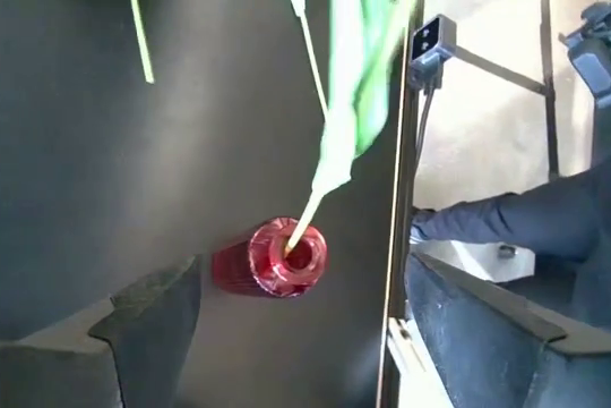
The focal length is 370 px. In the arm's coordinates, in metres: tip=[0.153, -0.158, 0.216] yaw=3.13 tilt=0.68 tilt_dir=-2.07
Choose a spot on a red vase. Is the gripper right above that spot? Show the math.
Red vase: at (254, 271)
Where the gripper would land: (194, 286)
Offset right in the image ≈ 0.018 m
Offset up in the image ≈ 0.007 m
Image right, in the arm's axes = (cos(yaw), sin(yaw)) = (cos(3.13), sin(3.13)) = (-1.000, 0.012)
Image up, in the arm's axes = (-sin(yaw), cos(yaw)) = (-0.012, -1.000)
Move = offset right × image right + offset up × image up = 0.018 × (-1.000, 0.012) + 0.007 × (-0.012, -1.000) = (-0.018, -0.007) m
New position = tip + move = (0.153, -0.158) + (-0.018, -0.007) = (0.135, -0.165) m
Distance to move = √((-0.018)² + (-0.007)²) = 0.019 m
Lined up (within 0.02 m)? 0.019 < 0.02, so yes
